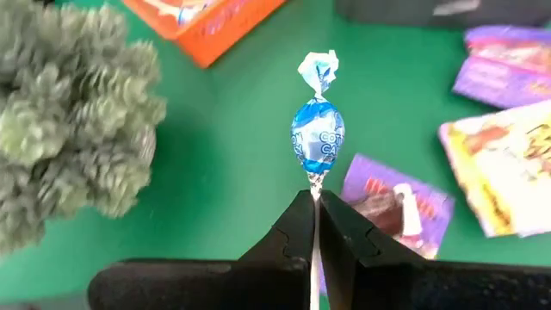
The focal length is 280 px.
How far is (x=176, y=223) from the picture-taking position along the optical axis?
20.7 cm

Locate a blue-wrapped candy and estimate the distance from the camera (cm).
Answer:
(318, 142), 9.7 cm

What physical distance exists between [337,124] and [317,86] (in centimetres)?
1.8

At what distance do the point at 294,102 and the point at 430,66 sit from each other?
0.377 ft

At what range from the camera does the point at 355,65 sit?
0.773 ft

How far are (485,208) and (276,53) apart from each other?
0.648 ft

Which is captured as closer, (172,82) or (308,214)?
(308,214)

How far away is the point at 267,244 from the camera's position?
0.212 feet

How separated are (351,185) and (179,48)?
0.21 m

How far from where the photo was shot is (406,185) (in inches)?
7.07

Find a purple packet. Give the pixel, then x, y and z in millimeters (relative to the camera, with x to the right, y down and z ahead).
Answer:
[392,202], at (72, 28, 175)

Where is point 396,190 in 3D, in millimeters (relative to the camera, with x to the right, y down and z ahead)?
(76, 21, 179)

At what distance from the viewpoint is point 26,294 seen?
20.3 cm

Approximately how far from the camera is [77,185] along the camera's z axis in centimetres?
13.1

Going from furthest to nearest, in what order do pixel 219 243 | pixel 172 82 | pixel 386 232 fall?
pixel 172 82 → pixel 219 243 → pixel 386 232

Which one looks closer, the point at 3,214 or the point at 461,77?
the point at 3,214

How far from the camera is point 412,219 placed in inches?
6.91

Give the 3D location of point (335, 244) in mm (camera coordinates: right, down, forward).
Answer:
(15, 24, 75)

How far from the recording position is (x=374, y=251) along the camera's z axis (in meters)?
0.06
